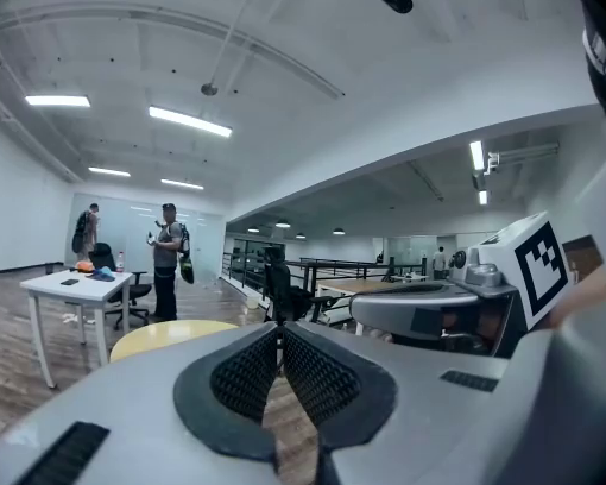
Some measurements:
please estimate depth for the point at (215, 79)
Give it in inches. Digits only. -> 78.0
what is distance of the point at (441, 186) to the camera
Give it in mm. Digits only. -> 4849
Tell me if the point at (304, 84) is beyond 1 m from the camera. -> yes
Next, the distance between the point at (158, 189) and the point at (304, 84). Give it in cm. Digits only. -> 557.0
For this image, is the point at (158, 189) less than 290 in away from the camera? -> yes
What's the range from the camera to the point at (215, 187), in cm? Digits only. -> 596.7
